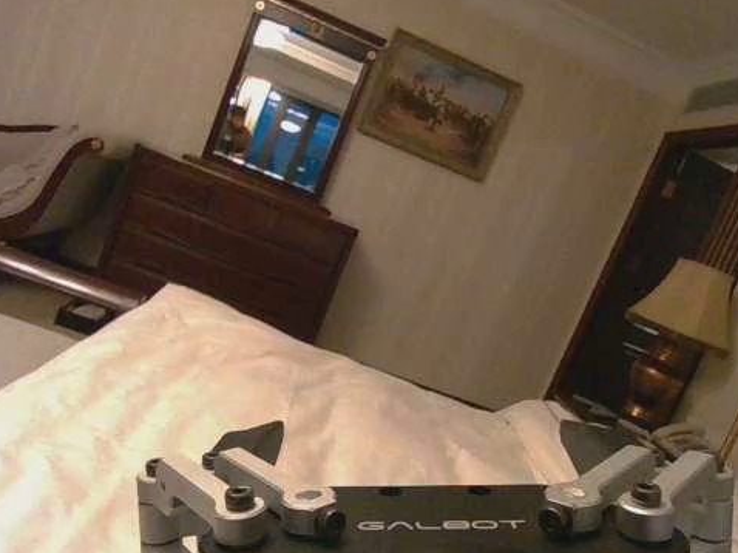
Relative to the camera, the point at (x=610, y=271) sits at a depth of 3.59 meters.
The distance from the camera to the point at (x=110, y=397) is 0.96 meters.
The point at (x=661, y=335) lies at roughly 2.52 meters from the camera.
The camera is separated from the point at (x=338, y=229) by 3.05 meters.
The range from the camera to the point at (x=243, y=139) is 3.36 meters.
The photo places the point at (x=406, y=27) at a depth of 3.36 meters.
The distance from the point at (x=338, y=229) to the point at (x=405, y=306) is 0.80 meters.
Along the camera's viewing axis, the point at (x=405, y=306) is 3.63 meters out.
